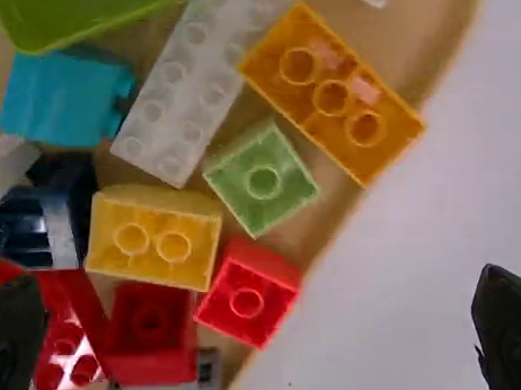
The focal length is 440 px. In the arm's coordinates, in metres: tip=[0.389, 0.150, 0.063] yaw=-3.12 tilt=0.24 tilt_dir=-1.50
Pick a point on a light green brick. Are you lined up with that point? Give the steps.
Light green brick: pixel (262, 179)
Spot straight below the gripper: (260, 187)
Error right in the picture ≈ 0.000 m
Error up in the picture ≈ 0.003 m
Picture right, in the arm's axes = (cos(yaw), sin(yaw)) = (cos(-3.12), sin(-3.12)) = (-1.000, -0.022)
Picture up, in the arm's axes = (-sin(yaw), cos(yaw)) = (0.022, -1.000)
Move = error right × picture right + error up × picture up = 0.000 × (-1.000, -0.022) + 0.003 × (0.022, -1.000) = (0.000, -0.003) m
Target = tip + move = (0.389, 0.150) + (0.000, -0.003) = (0.389, 0.147) m
Length of the move = √(0.000² + (-0.003)²) = 0.003 m
Lined up (within 0.02 m)? 0.003 < 0.02, so yes
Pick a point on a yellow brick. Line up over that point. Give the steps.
Yellow brick: pixel (155, 237)
Spot straight below the gripper: (260, 187)
Error right in the picture ≈ -0.040 m
Error up in the picture ≈ -0.019 m
Picture right, in the arm's axes = (cos(yaw), sin(yaw)) = (cos(-3.12), sin(-3.12)) = (-1.000, -0.022)
Picture up, in the arm's axes = (-sin(yaw), cos(yaw)) = (0.022, -1.000)
Move = error right × picture right + error up × picture up = -0.040 × (-1.000, -0.022) + (-0.019) × (0.022, -1.000) = (0.040, 0.020) m
Target = tip + move = (0.389, 0.150) + (0.040, 0.020) = (0.429, 0.170) m
Length of the move = √(0.040² + 0.020²) = 0.045 m
Lined up before moving (within 0.02 m)? 0.045 ≥ 0.02, so no
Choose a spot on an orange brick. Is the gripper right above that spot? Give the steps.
Orange brick: pixel (333, 96)
Spot straight below the gripper: (260, 187)
Error right in the picture ≈ 0.025 m
Error up in the picture ≈ 0.033 m
Picture right, in the arm's axes = (cos(yaw), sin(yaw)) = (cos(-3.12), sin(-3.12)) = (-1.000, -0.022)
Picture up, in the arm's axes = (-sin(yaw), cos(yaw)) = (0.022, -1.000)
Move = error right × picture right + error up × picture up = 0.025 × (-1.000, -0.022) + 0.033 × (0.022, -1.000) = (-0.024, -0.034) m
Target = tip + move = (0.389, 0.150) + (-0.024, -0.034) = (0.365, 0.116) m
Length of the move = √((-0.024)² + (-0.034)²) = 0.042 m
Lined up (within 0.02 m)? 0.042 ≥ 0.02, so no
